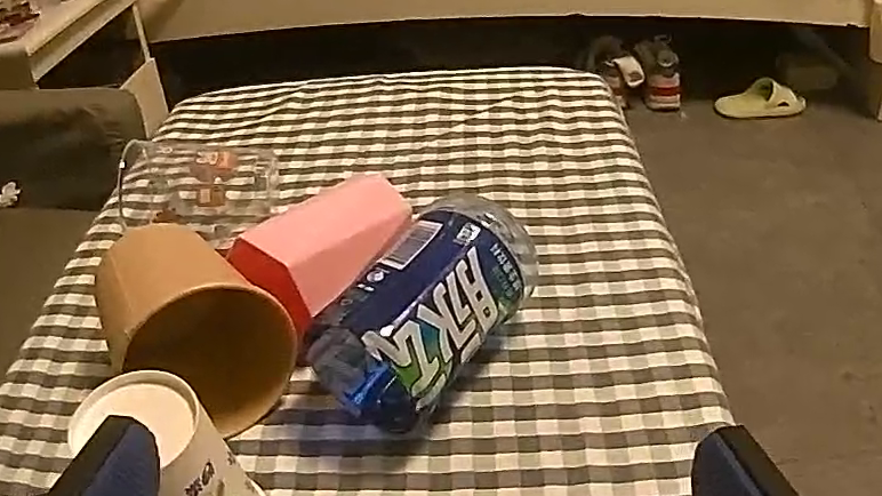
To keep a tool well away from the brown cup near (158, 280), on which side of the pink block near (311, 249) should it wait, right or left in the image?
Answer:
right
Scanning the image like a line of English text, which would you come to first, the pink block near (311, 249) or the brown cup near (158, 280)?
Answer:
the brown cup
